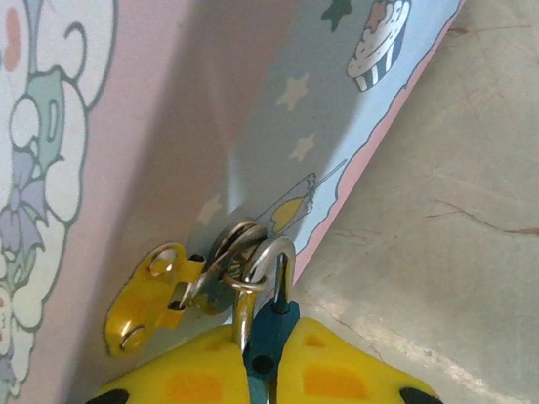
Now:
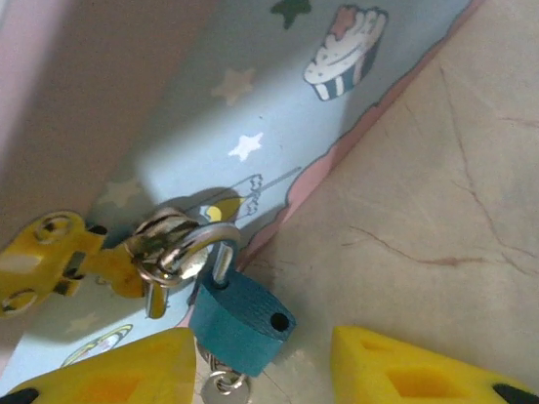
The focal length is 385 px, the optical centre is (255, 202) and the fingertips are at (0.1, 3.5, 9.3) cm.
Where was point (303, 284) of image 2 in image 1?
[387, 250]
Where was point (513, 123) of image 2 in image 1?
out of view
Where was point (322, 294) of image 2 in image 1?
[407, 259]
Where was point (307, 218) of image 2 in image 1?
[388, 192]
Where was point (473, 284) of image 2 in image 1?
out of view
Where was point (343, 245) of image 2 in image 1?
[428, 216]
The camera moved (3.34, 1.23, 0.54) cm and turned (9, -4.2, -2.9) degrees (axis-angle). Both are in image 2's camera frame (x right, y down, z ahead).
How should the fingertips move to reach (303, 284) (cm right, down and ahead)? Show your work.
Match in image 1: (387, 250)
Lens distortion: small
Corrected for the turn = (387, 250) rotated by (-9, 4.2, 2.9) degrees = (420, 323)
Disparity in x = 420 - 303 = 117 px
Pixels from centre = 420 - 255 = 165 px
Depth = (focal length * move right - pixels from centre * move ahead) / disparity = (385 * 3.34 - 165 * 0.54) / 117 = (1285.9 - 89.1) / 117 = 1196.8 / 117 = 10.2 cm
Right of the camera = (x - centre x) * depth / focal length = (303 - 255) * 10.2 / 385 = 1.3 cm
Down from the camera = (y - centre y) * depth / focal length = (284 - 202) * 10.2 / 385 = 2.2 cm
From the fingertips = (right, down, depth) - fingertips = (1.3, 2.2, 10.2) - (0.1, 3.5, 9.3) = (1.2, -1.3, 0.9) cm
Between the fingers? maybe
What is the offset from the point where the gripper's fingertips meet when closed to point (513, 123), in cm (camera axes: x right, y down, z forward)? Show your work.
Match in image 1: out of view, so can't triangulate
Depth by eye ≈ 7.4 cm
Right of the camera = (x - centre x) * depth / focal length = (513 - 255) * 7.4 / 385 = 5.0 cm
Down from the camera = (y - centre y) * depth / focal length = (123 - 202) * 7.4 / 385 = -1.5 cm
From the fingertips = (right, down, depth) - fingertips = (5.0, -1.5, 7.4) - (0.1, 3.5, 9.3) = (4.9, -5.0, -1.9) cm
Between the fingers? no
